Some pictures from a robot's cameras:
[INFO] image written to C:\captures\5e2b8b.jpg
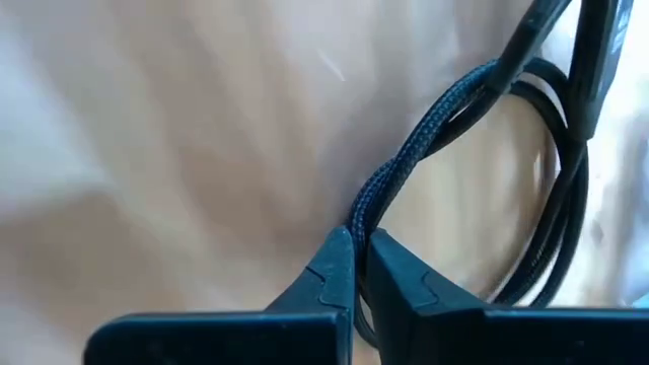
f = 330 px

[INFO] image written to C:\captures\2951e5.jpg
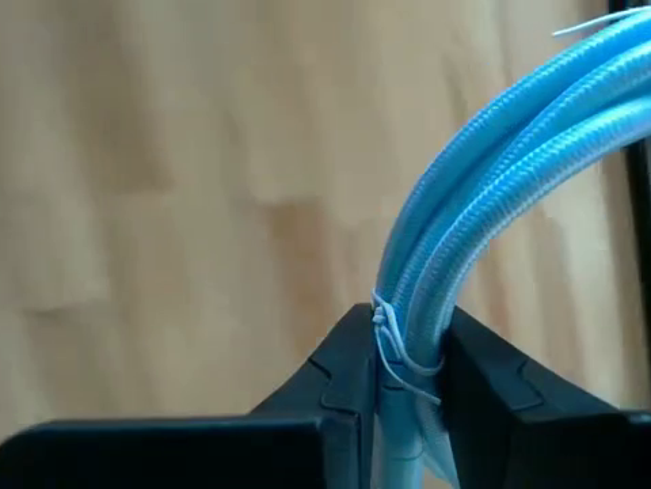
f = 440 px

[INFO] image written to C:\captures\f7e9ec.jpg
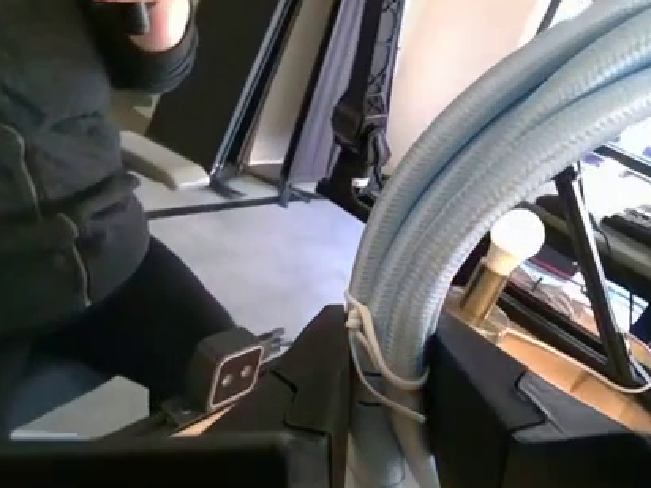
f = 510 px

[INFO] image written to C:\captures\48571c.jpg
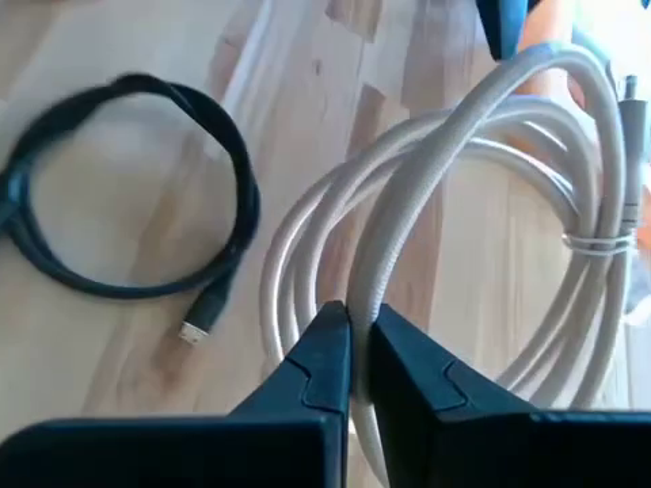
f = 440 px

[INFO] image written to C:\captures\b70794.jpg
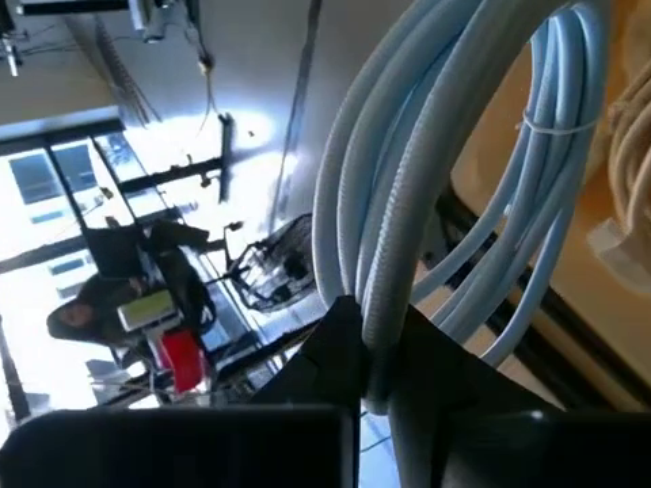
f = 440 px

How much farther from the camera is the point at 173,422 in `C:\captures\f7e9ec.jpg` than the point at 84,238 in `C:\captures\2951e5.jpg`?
12.1 cm

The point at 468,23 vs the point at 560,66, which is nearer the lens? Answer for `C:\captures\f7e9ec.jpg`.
the point at 560,66

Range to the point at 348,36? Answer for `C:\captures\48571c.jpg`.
~33.3 cm

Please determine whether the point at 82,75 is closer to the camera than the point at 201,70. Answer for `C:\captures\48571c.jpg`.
yes

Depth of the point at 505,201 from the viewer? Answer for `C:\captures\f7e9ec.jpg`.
~7.6 cm

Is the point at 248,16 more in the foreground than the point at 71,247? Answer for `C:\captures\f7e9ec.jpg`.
no

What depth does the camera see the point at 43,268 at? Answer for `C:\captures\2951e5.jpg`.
~23.5 cm

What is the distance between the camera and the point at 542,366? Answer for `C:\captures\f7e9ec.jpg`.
~59.9 cm

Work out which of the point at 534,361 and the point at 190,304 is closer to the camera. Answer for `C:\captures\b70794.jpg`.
the point at 534,361

